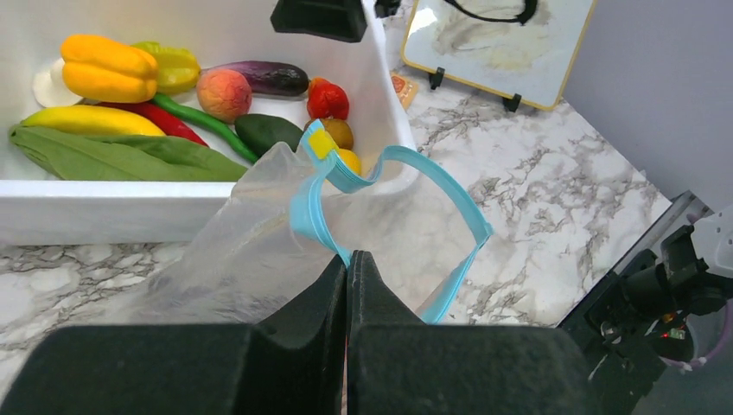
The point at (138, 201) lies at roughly 278 millimetres from the camera.
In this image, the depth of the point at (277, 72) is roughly 517 millimetres.
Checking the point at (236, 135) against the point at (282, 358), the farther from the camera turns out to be the point at (236, 135).
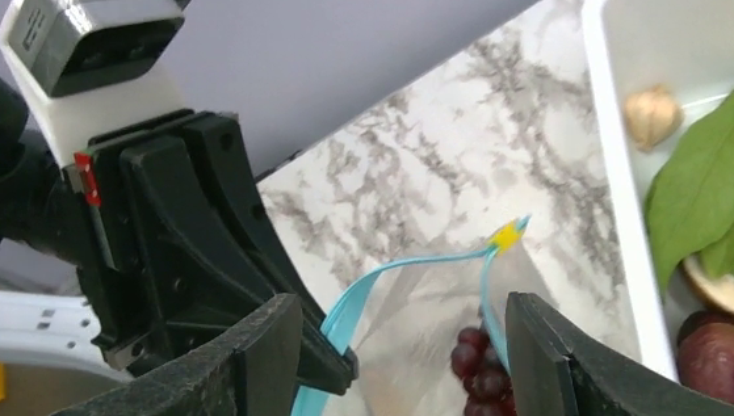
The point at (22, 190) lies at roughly 257 millimetres from the camera.
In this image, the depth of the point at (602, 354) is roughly 93 millimetres.
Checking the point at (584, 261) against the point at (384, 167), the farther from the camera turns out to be the point at (384, 167).
